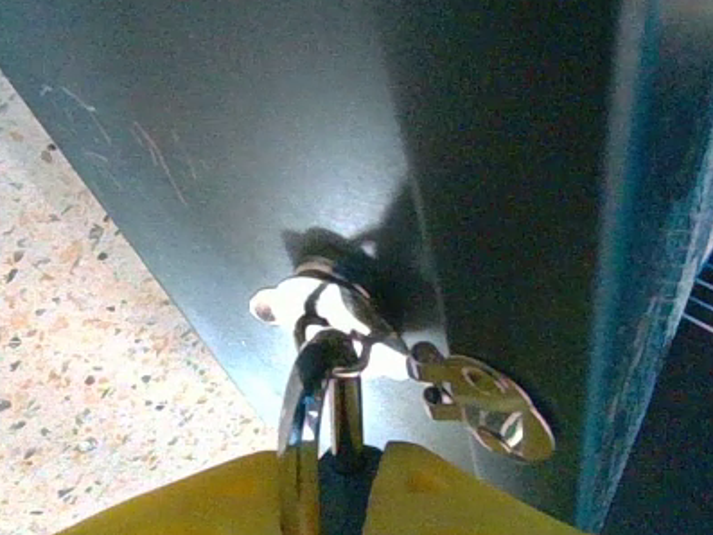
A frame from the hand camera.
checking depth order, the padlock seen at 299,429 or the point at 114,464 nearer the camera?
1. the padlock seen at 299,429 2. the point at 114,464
1. the padlock seen at 299,429
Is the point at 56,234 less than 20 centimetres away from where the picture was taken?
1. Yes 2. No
1. Yes
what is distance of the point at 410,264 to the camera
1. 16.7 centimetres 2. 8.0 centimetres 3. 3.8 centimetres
2. 8.0 centimetres
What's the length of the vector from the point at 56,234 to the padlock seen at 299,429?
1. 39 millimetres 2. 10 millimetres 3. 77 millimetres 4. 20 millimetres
3. 77 millimetres
